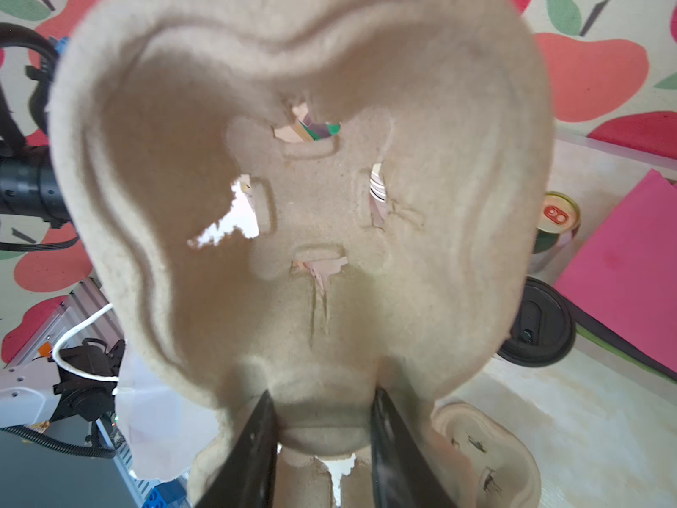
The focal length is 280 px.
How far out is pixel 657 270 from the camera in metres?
0.35

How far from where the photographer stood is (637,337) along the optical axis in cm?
32.7

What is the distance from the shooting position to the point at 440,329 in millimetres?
85

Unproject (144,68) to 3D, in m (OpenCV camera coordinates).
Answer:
(-0.038, -0.034, 0.053)

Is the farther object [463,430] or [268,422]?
[463,430]

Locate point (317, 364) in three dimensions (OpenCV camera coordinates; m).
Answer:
(-0.007, 0.032, 0.089)

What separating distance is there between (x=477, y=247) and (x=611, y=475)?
0.45 meters

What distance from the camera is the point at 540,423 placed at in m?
0.37

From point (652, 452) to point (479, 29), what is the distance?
496 mm

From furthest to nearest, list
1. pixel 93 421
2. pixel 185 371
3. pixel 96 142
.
pixel 93 421, pixel 185 371, pixel 96 142

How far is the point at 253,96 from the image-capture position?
0.06m

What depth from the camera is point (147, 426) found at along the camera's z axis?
23.0cm

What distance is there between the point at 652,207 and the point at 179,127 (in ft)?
1.71

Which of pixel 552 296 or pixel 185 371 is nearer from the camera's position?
pixel 185 371

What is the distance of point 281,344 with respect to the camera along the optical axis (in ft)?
0.32

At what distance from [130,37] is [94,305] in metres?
0.73

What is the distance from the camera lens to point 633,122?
459mm
